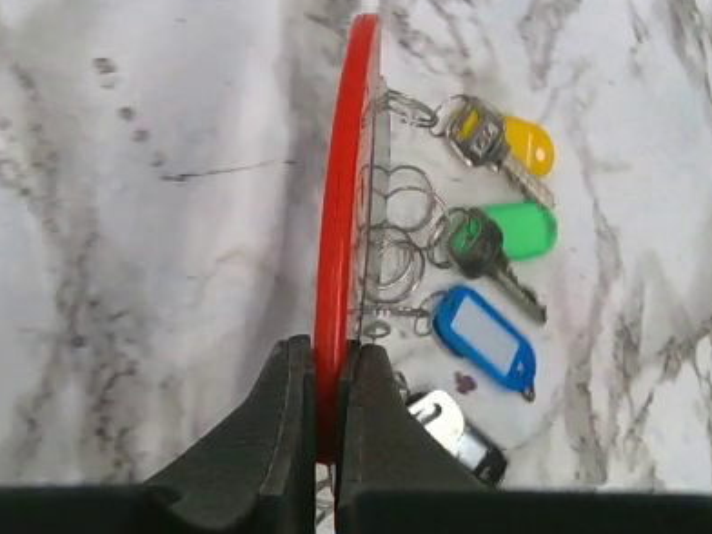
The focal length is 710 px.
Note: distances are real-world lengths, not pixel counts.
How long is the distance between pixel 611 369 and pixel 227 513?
0.247 meters

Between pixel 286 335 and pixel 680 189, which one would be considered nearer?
pixel 286 335

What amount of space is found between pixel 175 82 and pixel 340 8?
0.221 ft

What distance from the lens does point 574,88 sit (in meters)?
0.293

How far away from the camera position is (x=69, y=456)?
20.0 cm

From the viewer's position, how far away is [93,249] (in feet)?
0.684

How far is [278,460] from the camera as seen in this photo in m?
0.086

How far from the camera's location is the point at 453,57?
10.60 inches

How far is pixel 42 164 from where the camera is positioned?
0.675ft

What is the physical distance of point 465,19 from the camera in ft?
0.898

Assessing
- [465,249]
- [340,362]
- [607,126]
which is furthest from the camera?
[607,126]

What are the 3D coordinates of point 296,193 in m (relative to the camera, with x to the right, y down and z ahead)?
(-0.019, -0.024, 0.237)

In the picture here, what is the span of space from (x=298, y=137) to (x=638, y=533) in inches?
8.54

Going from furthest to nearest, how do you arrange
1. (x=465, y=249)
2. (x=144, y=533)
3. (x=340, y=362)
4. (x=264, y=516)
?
(x=465, y=249)
(x=340, y=362)
(x=264, y=516)
(x=144, y=533)

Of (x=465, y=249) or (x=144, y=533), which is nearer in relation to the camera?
(x=144, y=533)

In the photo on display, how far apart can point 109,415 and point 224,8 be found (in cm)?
13.4

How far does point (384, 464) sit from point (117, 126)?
0.540ft

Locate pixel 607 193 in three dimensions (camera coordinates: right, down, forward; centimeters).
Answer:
(10.5, -3.1, 29.4)

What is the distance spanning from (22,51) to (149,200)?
5.5 cm

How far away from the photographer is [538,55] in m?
0.287

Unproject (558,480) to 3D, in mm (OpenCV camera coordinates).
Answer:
(77, 81, 267)

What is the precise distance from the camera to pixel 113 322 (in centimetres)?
20.8

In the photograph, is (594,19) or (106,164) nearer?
(106,164)
